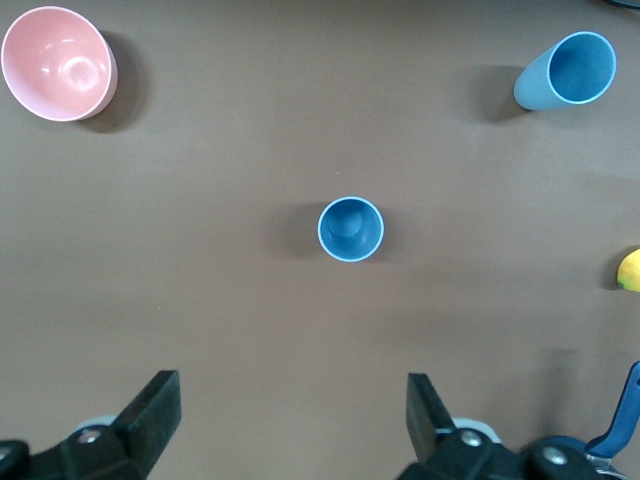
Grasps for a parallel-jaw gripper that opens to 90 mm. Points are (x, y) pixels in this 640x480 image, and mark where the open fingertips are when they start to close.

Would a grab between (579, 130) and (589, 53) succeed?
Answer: No

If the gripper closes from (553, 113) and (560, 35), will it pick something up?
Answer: Yes

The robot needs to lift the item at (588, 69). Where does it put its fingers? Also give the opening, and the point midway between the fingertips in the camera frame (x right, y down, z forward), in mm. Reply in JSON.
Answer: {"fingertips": [[557, 37], [578, 110]], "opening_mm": 90, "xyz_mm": [297, -203, 464]}

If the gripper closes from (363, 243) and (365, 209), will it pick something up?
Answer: No

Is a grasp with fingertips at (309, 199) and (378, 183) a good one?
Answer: No

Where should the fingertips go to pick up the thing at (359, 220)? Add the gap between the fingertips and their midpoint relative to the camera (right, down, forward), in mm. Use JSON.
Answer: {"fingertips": [[315, 241], [385, 232]], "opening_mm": 90, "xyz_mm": [35, -6, 490]}

